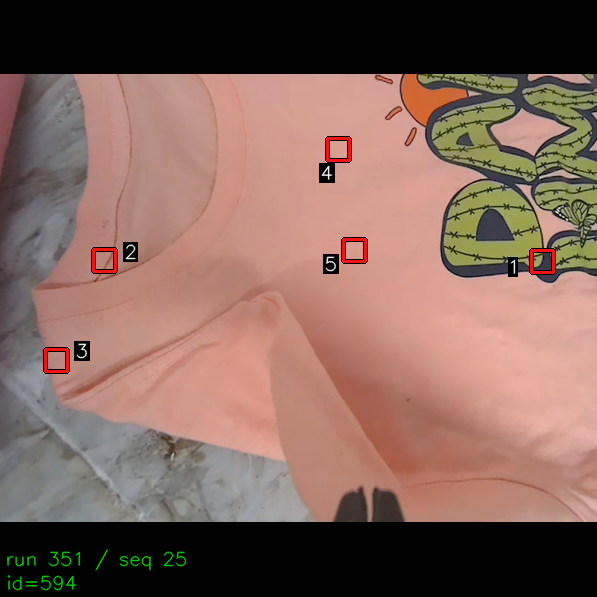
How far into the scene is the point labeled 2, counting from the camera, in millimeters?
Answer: 292
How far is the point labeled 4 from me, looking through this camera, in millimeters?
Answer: 309
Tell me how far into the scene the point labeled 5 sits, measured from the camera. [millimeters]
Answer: 295
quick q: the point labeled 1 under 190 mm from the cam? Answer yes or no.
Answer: no
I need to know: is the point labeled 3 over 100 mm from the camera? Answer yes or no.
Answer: yes
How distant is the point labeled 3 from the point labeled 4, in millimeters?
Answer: 198
